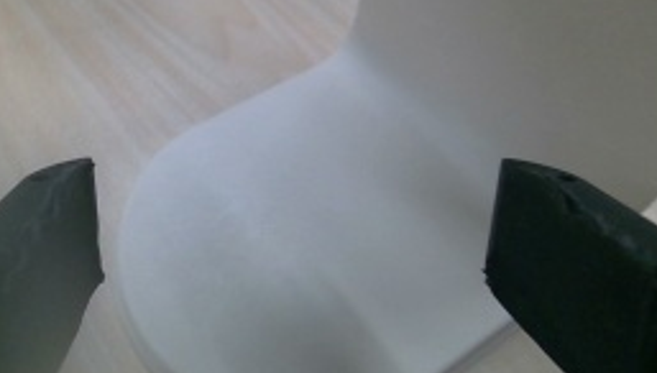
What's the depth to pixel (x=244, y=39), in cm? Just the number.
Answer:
21.8
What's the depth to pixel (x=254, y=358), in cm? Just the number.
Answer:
13.7
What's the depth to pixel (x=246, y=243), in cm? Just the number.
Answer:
15.5
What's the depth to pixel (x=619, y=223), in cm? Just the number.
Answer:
7.8
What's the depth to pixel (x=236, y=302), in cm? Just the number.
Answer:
14.5
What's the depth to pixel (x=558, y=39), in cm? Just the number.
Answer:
13.8
